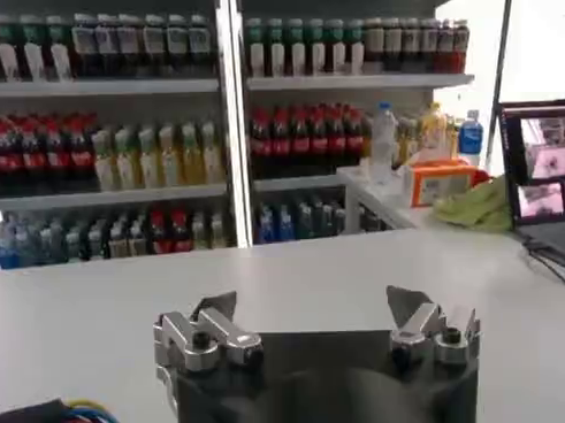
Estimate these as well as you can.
the spot at (79, 212) observed depth: 1.56 m
depth to the spot at (524, 141): 0.71 m
the spot at (260, 156) ↔ the spot at (58, 329) distance: 1.01 m
estimated depth of the spot at (450, 84): 1.48 m
the spot at (260, 156) vs the spot at (58, 329) depth delta: 0.93 m
the spot at (13, 195) distance to camera: 1.30 m
the spot at (12, 170) distance from viewpoint: 1.29 m
point-to-point distance the spot at (13, 195)–the spot at (12, 170): 0.08 m
